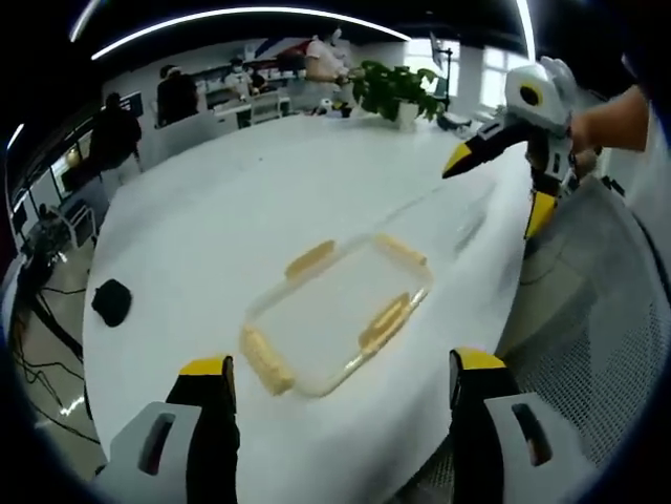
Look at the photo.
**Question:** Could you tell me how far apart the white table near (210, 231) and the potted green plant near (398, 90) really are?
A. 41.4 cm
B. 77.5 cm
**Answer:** B.

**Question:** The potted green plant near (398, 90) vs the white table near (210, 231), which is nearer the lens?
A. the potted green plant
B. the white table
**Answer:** B.

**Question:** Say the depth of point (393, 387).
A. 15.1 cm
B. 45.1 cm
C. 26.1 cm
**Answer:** A.

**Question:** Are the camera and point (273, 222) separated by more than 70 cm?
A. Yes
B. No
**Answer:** B.

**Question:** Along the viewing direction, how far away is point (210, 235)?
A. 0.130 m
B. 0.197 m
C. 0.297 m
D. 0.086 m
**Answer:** C.

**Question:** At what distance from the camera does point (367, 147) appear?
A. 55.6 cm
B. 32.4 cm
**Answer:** A.

